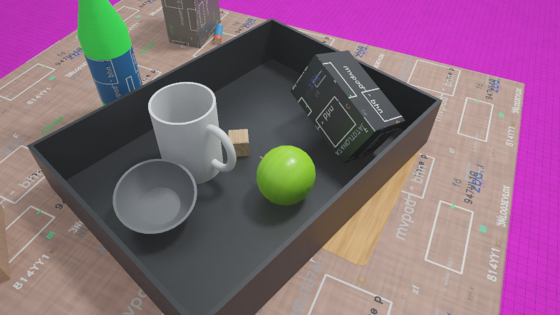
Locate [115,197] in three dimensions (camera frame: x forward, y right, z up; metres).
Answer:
(0.469, -0.182, -0.044)

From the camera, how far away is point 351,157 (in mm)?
533

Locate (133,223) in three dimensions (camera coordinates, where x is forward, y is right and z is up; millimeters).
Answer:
(474, -163, -74)

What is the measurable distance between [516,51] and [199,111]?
181.9 centimetres

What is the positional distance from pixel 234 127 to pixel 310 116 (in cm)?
11.7

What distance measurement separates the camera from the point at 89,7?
0.489m

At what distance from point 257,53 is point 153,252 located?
0.368 meters

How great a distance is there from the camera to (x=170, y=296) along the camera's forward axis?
14.12 inches

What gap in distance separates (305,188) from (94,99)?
379mm

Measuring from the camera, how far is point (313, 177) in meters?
0.487

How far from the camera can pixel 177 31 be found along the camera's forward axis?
739 millimetres

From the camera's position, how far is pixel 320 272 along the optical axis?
458mm

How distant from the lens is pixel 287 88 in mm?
672

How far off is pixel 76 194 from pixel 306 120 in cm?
32.2

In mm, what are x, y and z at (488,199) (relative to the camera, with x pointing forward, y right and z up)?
(530, 258, -51)

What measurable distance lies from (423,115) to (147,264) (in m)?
0.364

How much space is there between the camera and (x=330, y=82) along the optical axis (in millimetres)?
518

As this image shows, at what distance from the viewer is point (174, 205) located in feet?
1.649
